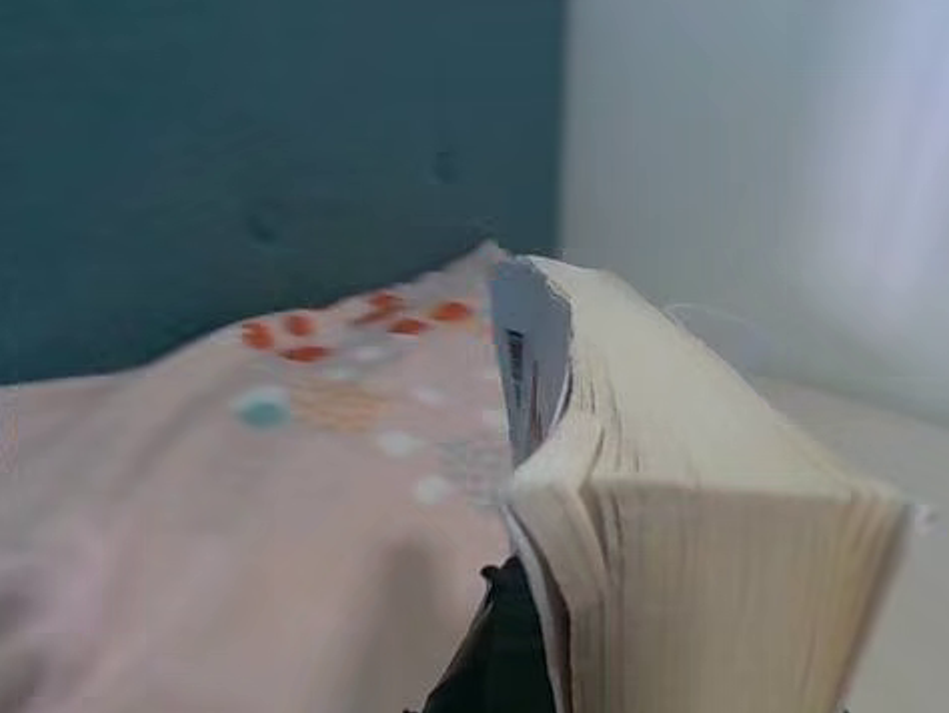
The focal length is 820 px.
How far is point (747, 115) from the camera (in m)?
0.80
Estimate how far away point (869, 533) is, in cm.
6.0
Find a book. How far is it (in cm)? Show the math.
Pixel: (711, 557)
Opposite edges: (539, 612), (885, 590)
Span in pixels = sqrt((885 - 539)**2 + (612 - 590)**2) = 347 px
True span ~ 2.6 cm
Depth = focal length * true span / span in pixels = 820 * 2.6 / 347 = 6.1 cm
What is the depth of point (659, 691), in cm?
6.1
